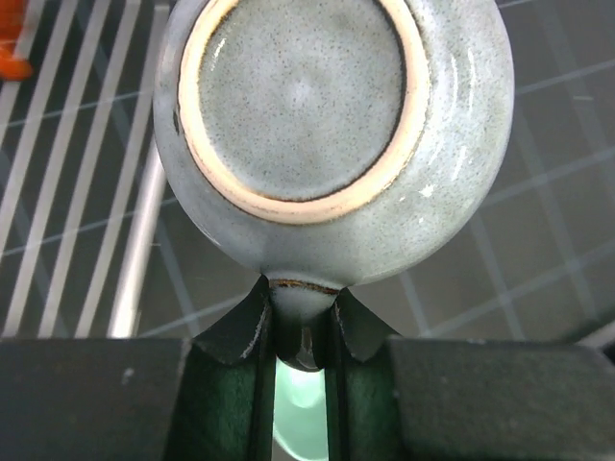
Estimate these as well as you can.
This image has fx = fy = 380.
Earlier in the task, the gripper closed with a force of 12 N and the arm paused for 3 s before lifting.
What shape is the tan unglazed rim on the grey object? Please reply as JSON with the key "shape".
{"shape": "ring"}
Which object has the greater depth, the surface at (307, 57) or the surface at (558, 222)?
The surface at (558, 222).
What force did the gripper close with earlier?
12 N
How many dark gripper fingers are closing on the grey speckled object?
Two fingers
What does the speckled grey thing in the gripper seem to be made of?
It seems to be made of glazed ceramic.
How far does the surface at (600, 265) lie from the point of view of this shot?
0.466 metres.
